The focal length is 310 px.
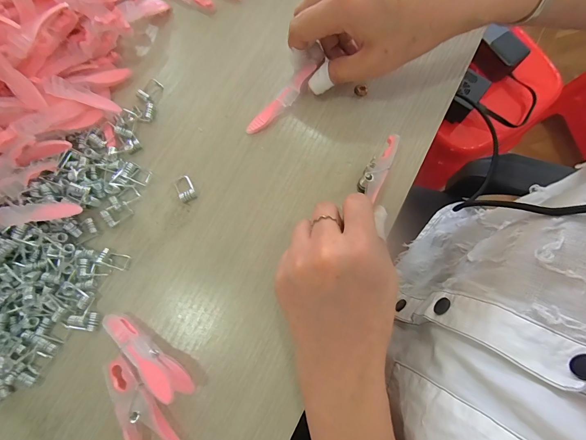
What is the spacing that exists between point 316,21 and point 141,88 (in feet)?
0.556

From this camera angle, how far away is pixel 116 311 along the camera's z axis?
0.244m

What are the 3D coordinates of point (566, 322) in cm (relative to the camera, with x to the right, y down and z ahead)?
(15.8, 5.9, 18.1)

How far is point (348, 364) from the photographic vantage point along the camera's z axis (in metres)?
0.184

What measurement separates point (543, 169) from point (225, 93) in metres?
0.376

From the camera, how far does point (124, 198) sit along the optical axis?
0.870ft

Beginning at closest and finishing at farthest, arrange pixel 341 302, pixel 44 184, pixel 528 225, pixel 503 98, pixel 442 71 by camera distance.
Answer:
pixel 341 302 → pixel 528 225 → pixel 44 184 → pixel 442 71 → pixel 503 98

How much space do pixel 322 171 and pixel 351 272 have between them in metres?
0.112

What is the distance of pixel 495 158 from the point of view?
391 millimetres

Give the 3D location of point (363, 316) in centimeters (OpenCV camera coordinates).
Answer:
(4.1, 5.6, 18.3)

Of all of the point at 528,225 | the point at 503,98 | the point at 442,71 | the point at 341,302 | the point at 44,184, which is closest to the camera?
the point at 341,302

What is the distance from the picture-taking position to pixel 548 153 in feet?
3.409

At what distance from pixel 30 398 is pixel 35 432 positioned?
0.078 ft

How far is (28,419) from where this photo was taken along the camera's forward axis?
229mm

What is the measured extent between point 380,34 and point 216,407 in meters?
0.286

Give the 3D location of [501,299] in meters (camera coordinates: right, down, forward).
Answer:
(0.138, 0.052, 0.208)

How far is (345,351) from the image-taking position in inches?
7.25

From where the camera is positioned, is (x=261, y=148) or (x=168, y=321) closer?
(x=168, y=321)

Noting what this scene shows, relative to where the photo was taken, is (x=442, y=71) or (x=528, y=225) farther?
(x=442, y=71)

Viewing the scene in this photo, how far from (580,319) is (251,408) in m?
0.215

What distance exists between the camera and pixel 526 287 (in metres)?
0.200

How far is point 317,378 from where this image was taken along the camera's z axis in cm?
18.9

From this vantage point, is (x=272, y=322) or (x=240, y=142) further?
(x=240, y=142)
